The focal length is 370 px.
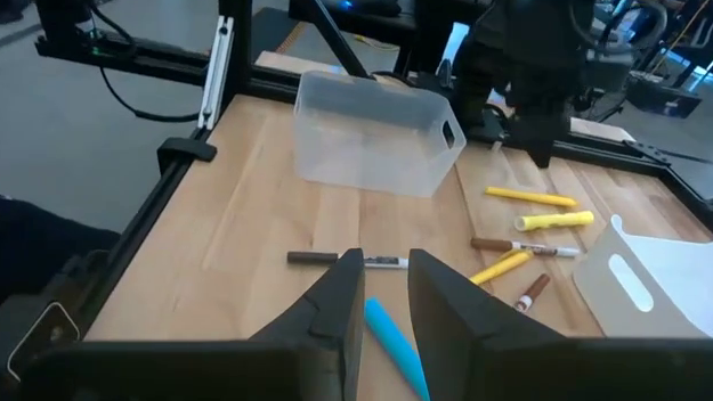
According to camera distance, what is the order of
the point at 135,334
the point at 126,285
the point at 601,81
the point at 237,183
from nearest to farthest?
the point at 135,334
the point at 126,285
the point at 601,81
the point at 237,183

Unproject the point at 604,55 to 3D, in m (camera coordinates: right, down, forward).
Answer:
(0.220, -0.129, 0.328)

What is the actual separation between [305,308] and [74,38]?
639 millimetres

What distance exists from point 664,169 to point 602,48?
0.436 metres

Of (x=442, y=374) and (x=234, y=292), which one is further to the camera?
(x=234, y=292)

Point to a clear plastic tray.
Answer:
[374, 131]

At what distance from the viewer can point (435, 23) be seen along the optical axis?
0.826 metres

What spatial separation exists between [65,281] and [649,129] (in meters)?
4.098

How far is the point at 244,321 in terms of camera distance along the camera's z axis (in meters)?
0.290

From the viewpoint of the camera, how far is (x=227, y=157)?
0.437 m

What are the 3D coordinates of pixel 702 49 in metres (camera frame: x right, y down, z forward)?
(3.301, -1.444, 3.540)

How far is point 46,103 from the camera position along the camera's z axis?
174.6 centimetres

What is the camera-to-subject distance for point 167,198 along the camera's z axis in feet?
1.207

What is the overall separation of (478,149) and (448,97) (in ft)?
0.372

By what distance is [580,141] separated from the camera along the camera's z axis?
64.9cm

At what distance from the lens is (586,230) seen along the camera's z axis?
0.476m

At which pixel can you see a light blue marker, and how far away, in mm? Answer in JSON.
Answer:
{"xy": [391, 341], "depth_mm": 288}

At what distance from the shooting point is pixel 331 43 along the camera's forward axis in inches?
20.32

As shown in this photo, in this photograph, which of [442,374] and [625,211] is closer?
[442,374]
